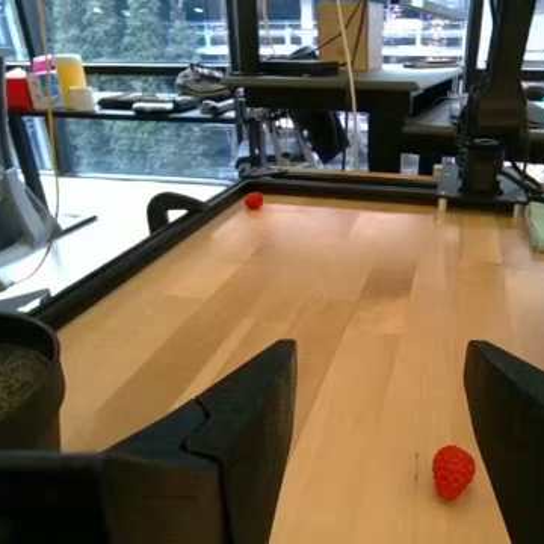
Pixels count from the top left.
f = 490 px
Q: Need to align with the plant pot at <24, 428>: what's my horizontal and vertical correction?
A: left: 6 in / down: 3 in
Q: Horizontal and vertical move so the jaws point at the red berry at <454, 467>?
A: right: 2 in / down: 6 in
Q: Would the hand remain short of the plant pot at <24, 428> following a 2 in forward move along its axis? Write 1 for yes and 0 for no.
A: 1
